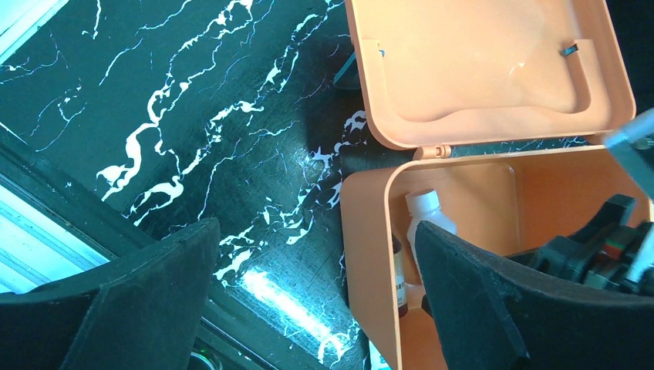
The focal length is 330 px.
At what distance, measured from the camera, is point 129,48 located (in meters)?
0.282

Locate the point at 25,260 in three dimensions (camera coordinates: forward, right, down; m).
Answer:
(0.272, -0.244, 0.060)

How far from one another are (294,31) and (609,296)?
312 mm

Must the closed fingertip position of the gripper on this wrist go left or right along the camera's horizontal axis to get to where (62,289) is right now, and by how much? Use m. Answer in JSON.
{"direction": "left", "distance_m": 0.054}

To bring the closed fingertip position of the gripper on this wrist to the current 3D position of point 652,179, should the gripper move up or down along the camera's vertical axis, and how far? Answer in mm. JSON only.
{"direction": "up", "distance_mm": 22}

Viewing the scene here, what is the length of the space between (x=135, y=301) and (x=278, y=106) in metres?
0.250

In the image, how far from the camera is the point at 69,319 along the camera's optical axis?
61 millimetres

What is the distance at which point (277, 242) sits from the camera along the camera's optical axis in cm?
31.3

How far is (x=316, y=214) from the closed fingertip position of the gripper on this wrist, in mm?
171

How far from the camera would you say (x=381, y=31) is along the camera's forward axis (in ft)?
0.795

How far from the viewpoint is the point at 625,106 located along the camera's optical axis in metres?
0.255

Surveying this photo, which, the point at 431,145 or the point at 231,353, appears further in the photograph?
the point at 231,353

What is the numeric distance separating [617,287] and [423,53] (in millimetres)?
187

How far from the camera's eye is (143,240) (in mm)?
288

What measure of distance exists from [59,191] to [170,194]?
8.8cm

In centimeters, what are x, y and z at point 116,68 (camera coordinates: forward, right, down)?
(28.0, -17.4, -10.1)

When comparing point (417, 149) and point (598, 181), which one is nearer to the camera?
point (417, 149)

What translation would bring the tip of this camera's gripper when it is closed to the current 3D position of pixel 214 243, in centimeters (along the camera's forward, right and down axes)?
(-0.5, -4.4, 0.6)

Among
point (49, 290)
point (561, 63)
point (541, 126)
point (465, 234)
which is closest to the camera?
point (49, 290)

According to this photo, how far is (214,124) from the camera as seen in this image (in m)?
0.299

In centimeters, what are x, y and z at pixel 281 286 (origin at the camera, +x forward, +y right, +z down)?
(31.5, -3.7, 9.3)

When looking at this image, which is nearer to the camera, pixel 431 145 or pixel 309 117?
pixel 431 145

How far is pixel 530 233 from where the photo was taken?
0.351 m

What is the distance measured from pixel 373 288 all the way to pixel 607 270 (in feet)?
0.447

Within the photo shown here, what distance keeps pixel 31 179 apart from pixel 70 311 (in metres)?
0.286

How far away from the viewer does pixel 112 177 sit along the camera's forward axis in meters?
0.282

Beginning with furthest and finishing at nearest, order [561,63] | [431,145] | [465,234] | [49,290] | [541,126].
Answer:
[465,234] > [561,63] > [541,126] > [431,145] > [49,290]
